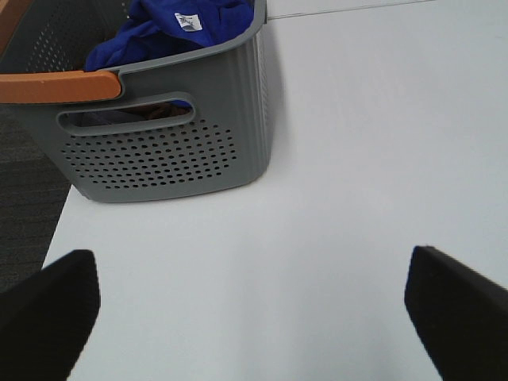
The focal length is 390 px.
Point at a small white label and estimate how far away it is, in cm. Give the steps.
Location: (188, 20)
Edges: (178, 22), (201, 24)
Apparent span = √((201 - 178)² + (24 - 22)²) = 23 px
True span ≈ 3.3 cm
Depth = focal length × true span / apparent span = 390 × 3.3 / 23 = 56.0 cm
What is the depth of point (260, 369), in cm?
33.1
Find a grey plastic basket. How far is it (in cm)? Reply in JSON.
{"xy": [167, 151], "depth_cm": 38.9}
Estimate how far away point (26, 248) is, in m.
1.282
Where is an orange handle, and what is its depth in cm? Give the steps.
Location: (59, 86)
Edges: (59, 72), (61, 102)
Apparent span = √((61 - 59)² + (102 - 72)²) = 30 px
True span ≈ 2.5 cm
Depth = focal length × true span / apparent span = 390 × 2.5 / 30 = 32.5 cm
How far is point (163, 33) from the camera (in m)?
0.539
